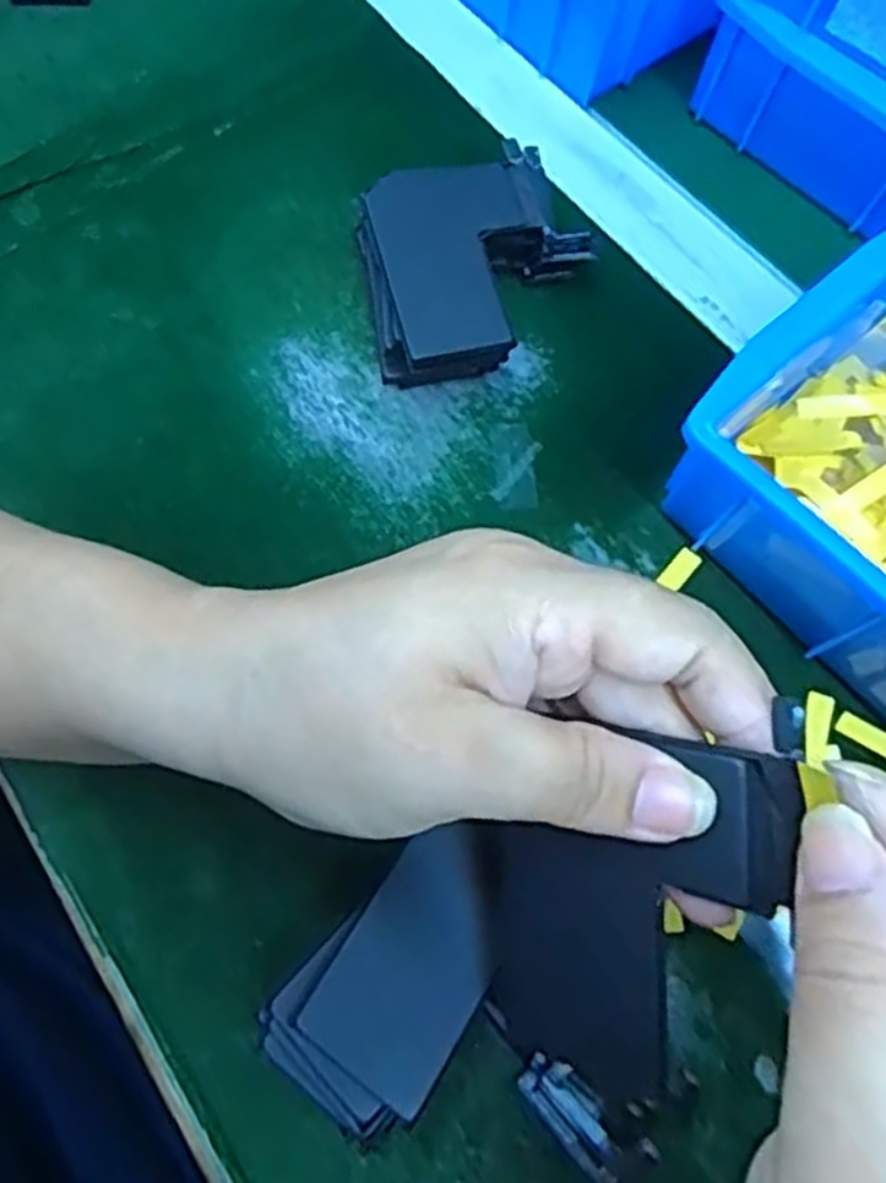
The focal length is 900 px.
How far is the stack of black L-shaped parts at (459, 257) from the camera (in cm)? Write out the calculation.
Opposite edges: (370, 295), (592, 238)
Actual size ≈ 8.6 cm
Size in pixels = √((592 - 370)² + (295 - 238)²) = 229 px
Distance from the camera = focal length × actual size / size in pixels = 900 × 8.6 / 229 = 33.8 cm
